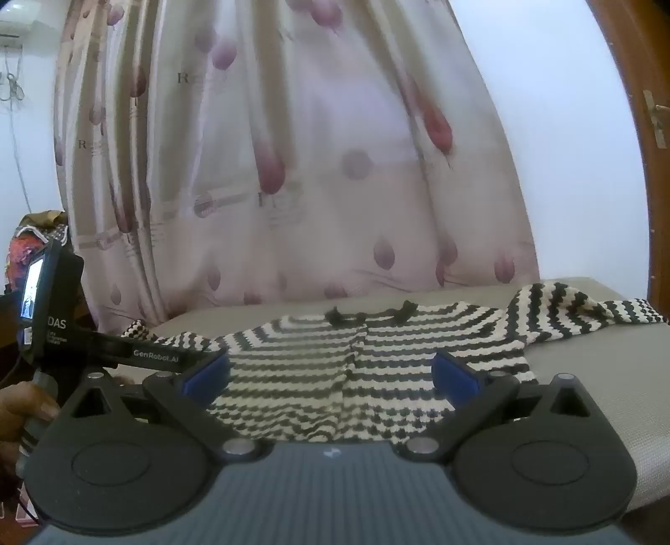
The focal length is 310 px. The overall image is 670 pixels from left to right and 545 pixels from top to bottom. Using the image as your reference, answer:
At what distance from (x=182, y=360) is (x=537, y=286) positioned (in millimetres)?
505

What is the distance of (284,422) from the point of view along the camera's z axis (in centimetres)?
31.9

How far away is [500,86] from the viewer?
0.570 meters

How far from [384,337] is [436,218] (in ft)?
1.057

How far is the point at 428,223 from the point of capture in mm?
712

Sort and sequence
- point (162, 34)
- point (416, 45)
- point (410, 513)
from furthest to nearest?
point (162, 34) → point (416, 45) → point (410, 513)

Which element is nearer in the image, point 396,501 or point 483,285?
point 396,501

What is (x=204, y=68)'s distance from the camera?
0.758 m

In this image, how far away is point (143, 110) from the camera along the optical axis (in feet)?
2.572

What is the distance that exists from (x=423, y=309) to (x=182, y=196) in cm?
75.8

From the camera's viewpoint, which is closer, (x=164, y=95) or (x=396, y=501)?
(x=396, y=501)

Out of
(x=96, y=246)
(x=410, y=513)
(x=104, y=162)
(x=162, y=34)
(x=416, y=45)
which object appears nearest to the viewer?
(x=410, y=513)

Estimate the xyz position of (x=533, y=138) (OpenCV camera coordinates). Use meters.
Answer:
(0.480, -0.333, 0.581)

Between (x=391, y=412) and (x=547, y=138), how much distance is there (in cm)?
70.6

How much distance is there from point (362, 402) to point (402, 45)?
731 millimetres

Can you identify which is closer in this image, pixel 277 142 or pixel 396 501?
pixel 396 501

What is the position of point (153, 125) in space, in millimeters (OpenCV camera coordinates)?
(-535, -459, 750)

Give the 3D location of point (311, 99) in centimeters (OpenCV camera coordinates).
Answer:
(-5.0, -44.8, 69.4)

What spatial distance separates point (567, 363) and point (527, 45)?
0.748 m

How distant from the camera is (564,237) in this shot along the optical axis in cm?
61.5

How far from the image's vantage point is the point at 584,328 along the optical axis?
0.354 m

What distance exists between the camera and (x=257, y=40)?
636mm

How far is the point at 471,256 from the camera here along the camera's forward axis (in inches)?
26.90
